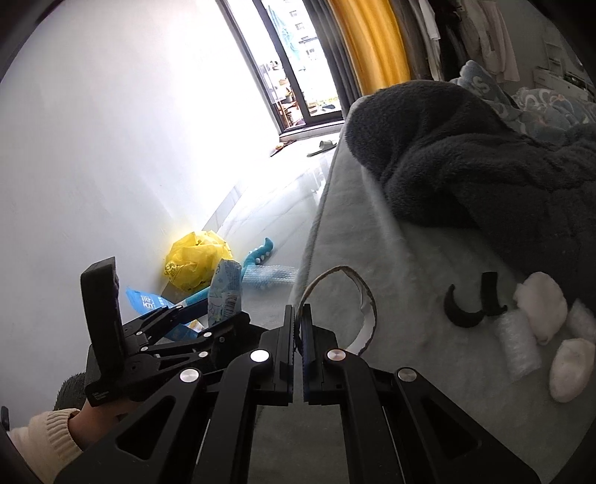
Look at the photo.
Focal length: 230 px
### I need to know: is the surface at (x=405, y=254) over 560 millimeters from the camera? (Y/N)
N.

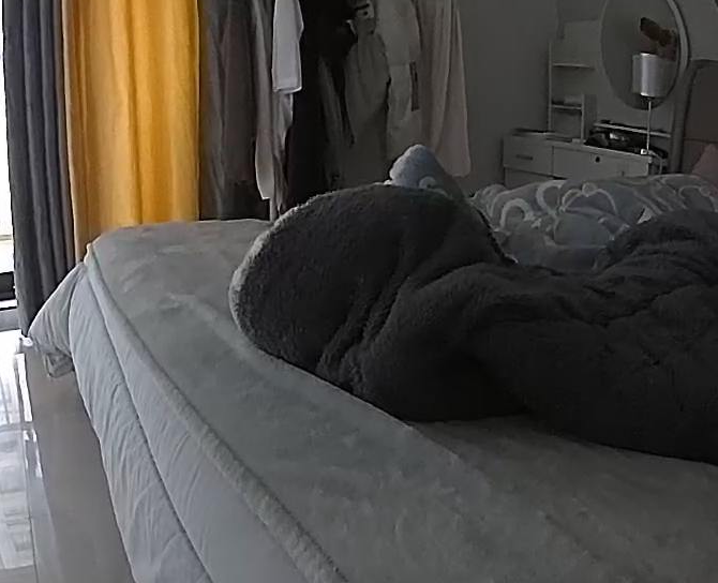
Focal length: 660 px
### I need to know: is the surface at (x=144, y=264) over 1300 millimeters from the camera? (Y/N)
N.

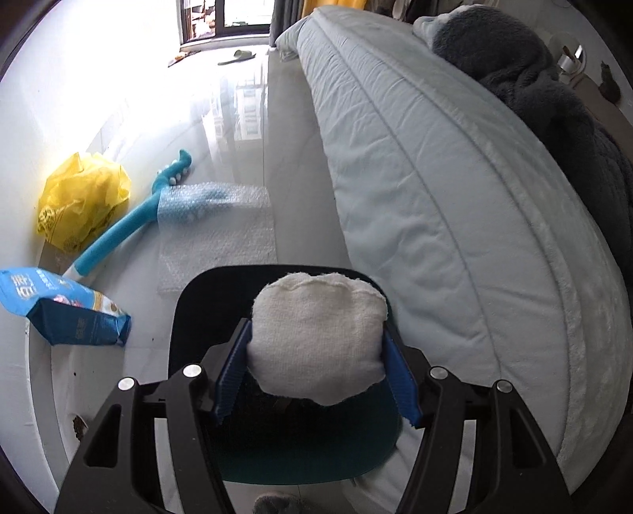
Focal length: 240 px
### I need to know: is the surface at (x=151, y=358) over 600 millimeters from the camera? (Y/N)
N.

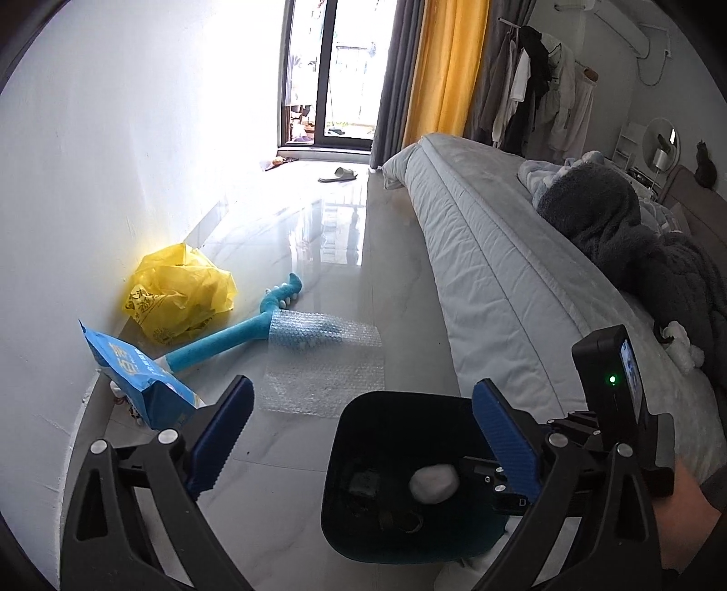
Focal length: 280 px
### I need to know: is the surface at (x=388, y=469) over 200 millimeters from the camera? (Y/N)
Y.

